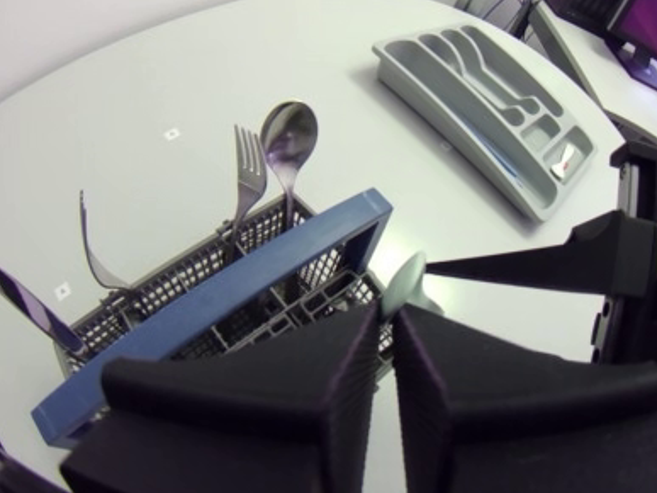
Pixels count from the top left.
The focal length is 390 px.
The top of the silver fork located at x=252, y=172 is 7.2 inches above the work surface.
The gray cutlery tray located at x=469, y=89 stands 2.3 inches high.
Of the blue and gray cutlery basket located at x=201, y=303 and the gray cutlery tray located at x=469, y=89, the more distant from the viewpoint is the gray cutlery tray.
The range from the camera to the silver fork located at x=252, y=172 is 9.7 inches.
